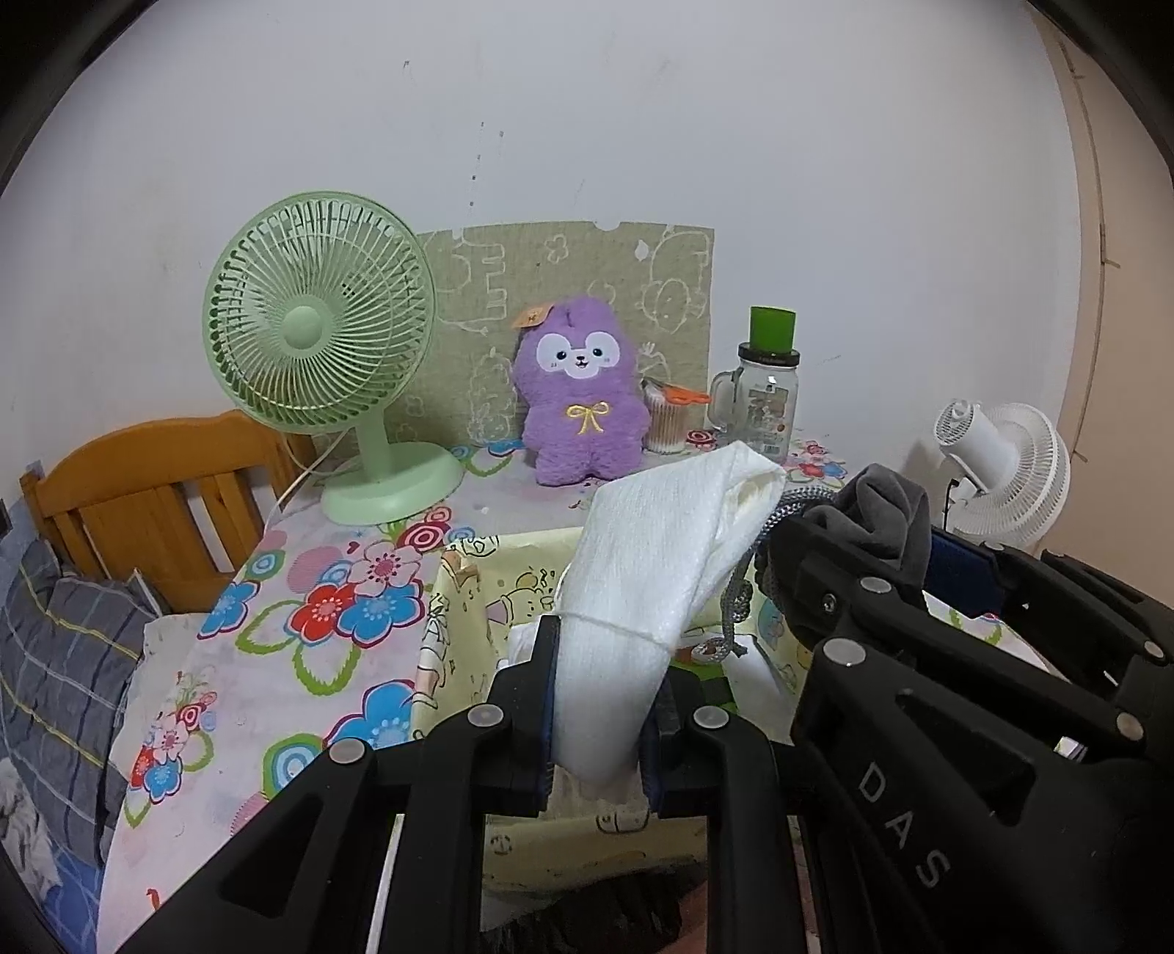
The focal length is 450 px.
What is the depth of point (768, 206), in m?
0.470
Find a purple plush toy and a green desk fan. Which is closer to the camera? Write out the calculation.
Purple plush toy: at (588, 422), depth ≈ 45.7 cm
Green desk fan: at (320, 299), depth ≈ 27.4 cm
Comparison: 27.4 < 45.7
Closer: green desk fan
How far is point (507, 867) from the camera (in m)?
0.102
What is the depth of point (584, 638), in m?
0.089
